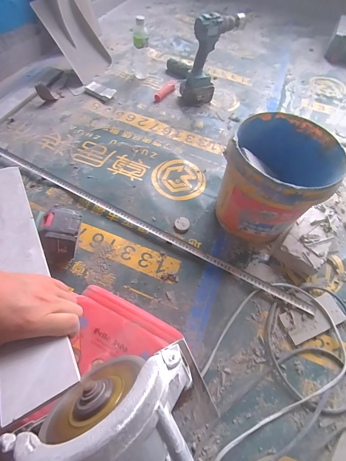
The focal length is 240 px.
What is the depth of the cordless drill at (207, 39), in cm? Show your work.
Endpoints: (228, 15), (186, 105)
Actual size ≈ 37.2 cm
Size in pixels = √((228 - 186)² + (105 - 15)²) = 99 px
Distance from the camera = focal length × actual size / size in pixels = 240 × 37.2 / 99 = 90.2 cm
